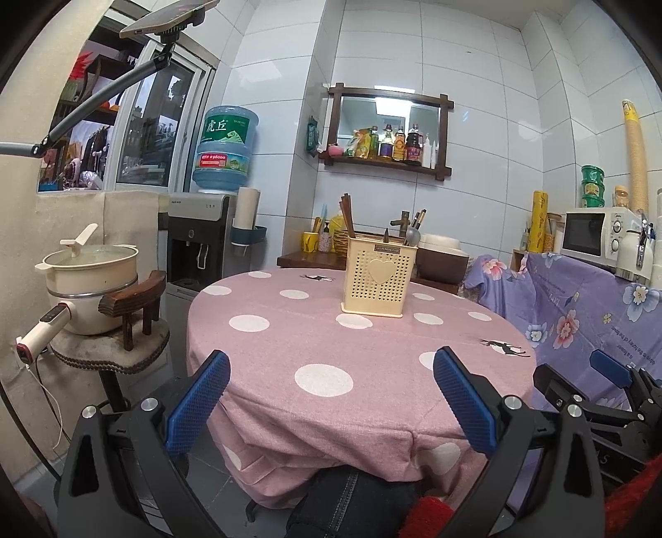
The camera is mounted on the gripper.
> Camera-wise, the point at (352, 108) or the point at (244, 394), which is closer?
the point at (244, 394)
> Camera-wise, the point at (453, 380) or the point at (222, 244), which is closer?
the point at (453, 380)
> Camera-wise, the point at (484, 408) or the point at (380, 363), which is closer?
the point at (484, 408)
